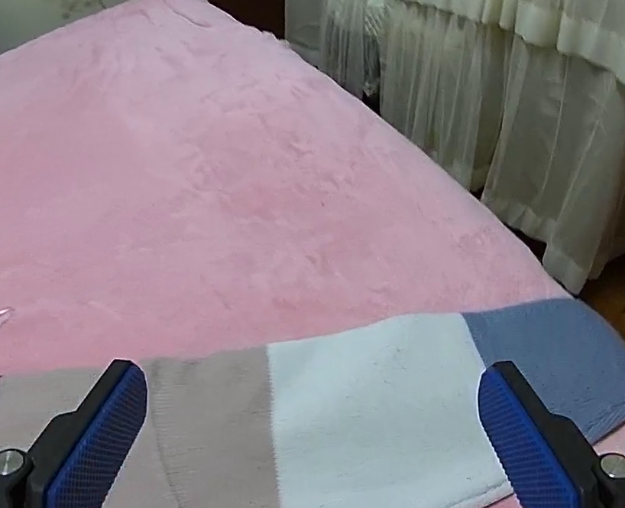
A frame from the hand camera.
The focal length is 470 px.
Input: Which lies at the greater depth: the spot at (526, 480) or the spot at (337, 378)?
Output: The spot at (337, 378), by depth.
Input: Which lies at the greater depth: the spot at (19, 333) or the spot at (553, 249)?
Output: The spot at (553, 249), by depth.
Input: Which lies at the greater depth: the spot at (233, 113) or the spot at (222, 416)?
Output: The spot at (233, 113), by depth.
